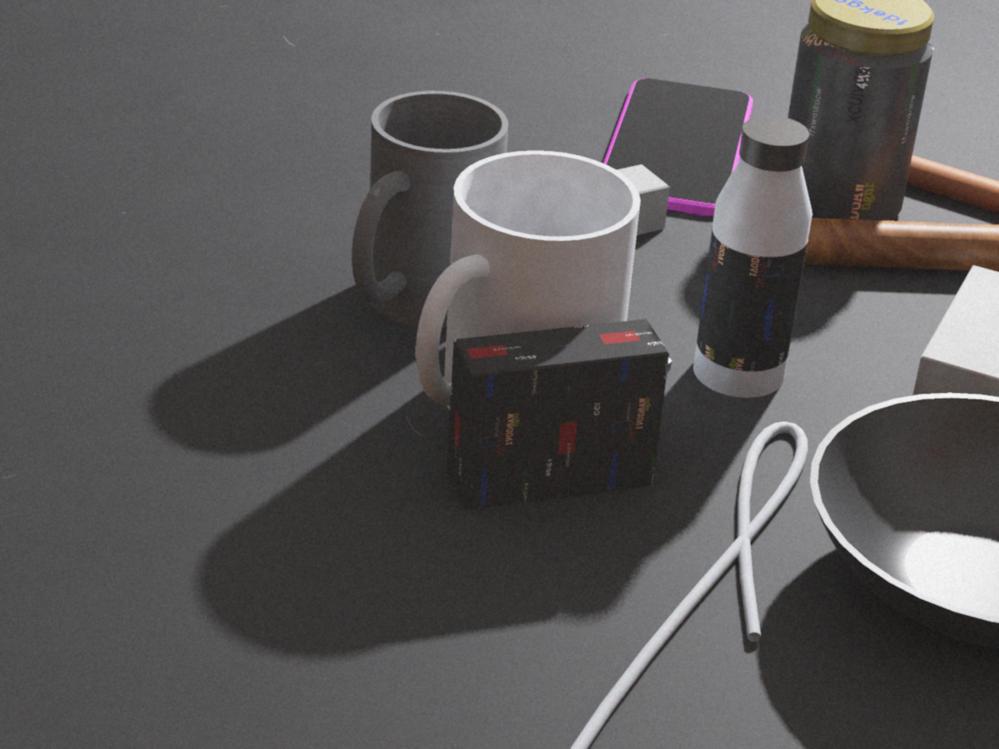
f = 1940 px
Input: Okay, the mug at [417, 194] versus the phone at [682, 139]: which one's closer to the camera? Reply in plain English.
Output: Looks like the mug.
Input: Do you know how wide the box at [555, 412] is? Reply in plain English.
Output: Maybe 93 mm.
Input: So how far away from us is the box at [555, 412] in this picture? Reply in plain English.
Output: Looks like 826 mm.
